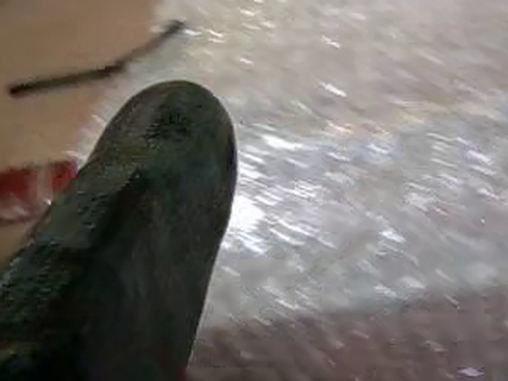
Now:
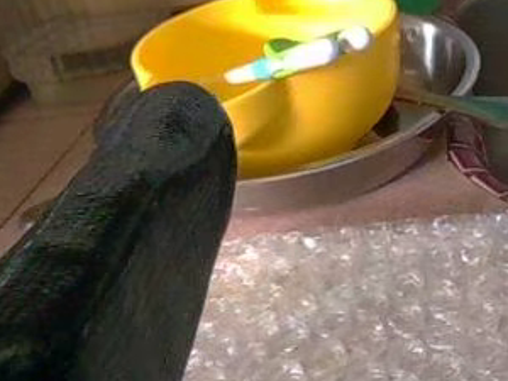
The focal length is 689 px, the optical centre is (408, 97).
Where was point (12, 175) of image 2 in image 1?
out of view
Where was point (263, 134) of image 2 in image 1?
out of view
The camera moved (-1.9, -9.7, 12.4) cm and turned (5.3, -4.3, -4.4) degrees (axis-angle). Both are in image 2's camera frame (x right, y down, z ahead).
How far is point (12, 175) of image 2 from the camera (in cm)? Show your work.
Same point in image 1: out of view, so can't triangulate
Depth by eye ≈ 32.3 cm
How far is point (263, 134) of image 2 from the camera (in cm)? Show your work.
Same point in image 1: out of view, so can't triangulate
Depth by eye ≈ 23.6 cm
